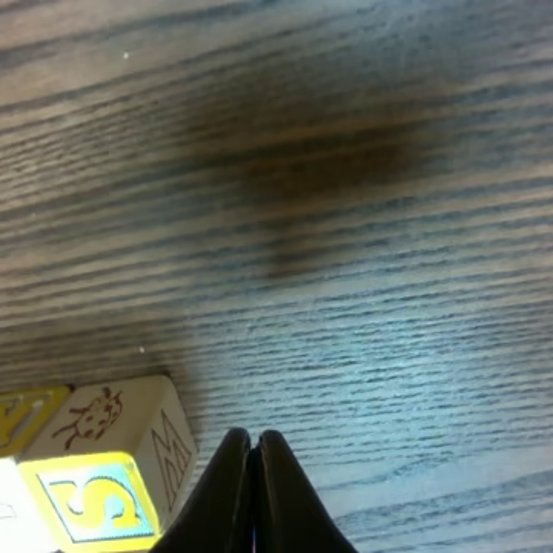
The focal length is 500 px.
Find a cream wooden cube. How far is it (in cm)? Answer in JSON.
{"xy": [108, 461], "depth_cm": 11.0}
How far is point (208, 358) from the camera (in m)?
0.132
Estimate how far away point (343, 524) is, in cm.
14.7
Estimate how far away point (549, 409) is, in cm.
12.3
